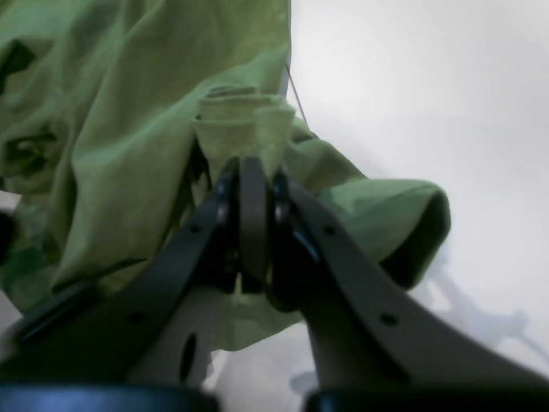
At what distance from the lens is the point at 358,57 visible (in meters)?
0.189

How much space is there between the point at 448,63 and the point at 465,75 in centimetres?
1.1

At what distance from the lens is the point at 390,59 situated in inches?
7.26

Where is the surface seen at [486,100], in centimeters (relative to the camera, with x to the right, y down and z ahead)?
(11.7, -5.8, 17.7)

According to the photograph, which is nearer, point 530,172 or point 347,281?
point 347,281

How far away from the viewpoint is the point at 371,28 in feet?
0.604

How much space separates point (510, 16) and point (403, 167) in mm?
93

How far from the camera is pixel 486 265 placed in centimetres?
19.1

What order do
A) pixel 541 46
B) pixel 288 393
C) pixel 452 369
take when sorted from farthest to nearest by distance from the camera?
1. pixel 288 393
2. pixel 541 46
3. pixel 452 369

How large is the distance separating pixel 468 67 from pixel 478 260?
0.362 feet

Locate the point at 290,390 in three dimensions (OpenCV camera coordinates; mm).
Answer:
(12, 139, 236)

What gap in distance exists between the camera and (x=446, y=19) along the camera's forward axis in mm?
175

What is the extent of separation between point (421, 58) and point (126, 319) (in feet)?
0.645

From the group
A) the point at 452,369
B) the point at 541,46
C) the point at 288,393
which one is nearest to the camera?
the point at 452,369

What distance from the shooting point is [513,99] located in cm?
17.4

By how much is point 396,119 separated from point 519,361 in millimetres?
165

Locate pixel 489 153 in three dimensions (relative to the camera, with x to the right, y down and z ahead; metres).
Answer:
(0.121, -0.029, 0.181)

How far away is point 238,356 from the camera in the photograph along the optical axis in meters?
0.243

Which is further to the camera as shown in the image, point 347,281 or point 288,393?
point 288,393

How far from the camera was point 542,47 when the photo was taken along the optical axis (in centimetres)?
16.7

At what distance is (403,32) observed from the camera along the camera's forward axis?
18.1cm

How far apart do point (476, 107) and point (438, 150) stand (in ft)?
0.095

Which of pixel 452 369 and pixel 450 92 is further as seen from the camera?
pixel 450 92
